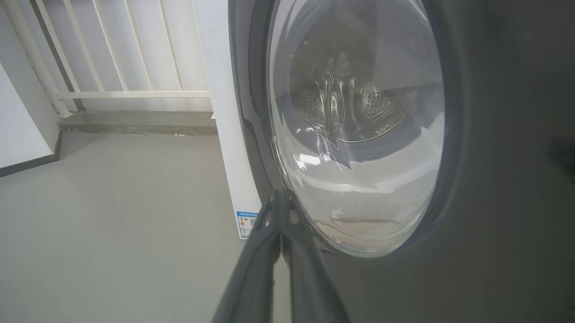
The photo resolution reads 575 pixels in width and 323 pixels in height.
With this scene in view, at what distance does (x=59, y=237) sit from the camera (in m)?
0.683

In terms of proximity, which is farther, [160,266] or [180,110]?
[180,110]

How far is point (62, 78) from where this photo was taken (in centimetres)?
122.7

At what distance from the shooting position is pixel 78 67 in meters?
1.207

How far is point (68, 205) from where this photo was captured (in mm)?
800

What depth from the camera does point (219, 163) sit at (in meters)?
1.012

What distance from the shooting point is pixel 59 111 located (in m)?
1.257

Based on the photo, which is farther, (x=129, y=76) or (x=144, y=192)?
(x=129, y=76)

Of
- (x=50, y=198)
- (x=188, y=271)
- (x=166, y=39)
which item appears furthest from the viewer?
(x=166, y=39)

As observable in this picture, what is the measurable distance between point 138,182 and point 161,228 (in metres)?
0.310

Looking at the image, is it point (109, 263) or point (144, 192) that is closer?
point (109, 263)

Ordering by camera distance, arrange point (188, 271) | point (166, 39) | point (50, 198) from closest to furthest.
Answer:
point (188, 271), point (50, 198), point (166, 39)

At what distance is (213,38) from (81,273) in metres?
0.708

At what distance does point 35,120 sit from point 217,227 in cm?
109.9

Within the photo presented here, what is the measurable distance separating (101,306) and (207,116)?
3.186 ft

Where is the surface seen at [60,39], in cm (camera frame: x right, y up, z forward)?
(-120.7, 63.1, 113.1)

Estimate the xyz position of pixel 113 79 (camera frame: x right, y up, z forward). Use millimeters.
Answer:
(-969, 438, 1234)

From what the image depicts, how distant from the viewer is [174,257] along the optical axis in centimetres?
62.8

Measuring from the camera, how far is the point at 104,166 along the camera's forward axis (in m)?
1.013

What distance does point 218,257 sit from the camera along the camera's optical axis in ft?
2.047

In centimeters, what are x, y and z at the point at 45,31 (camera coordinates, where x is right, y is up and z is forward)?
(-127.6, 67.1, 110.3)

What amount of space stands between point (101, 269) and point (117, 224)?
17.4 centimetres

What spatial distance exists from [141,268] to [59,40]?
1.357 metres
